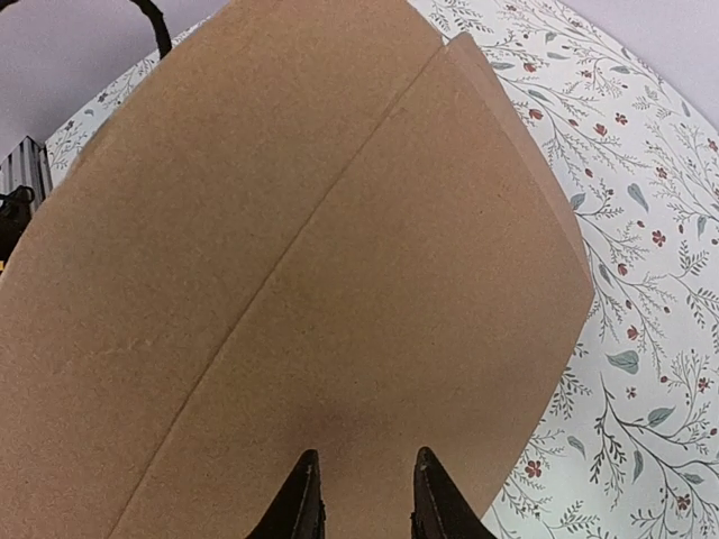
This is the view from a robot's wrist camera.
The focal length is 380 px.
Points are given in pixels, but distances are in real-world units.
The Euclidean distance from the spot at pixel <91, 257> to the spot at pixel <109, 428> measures 0.041 m.
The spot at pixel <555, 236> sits 0.176 m from the camera.
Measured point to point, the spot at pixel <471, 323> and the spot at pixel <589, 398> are 0.190 m apart.
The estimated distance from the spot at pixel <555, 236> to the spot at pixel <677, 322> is 0.210 m.
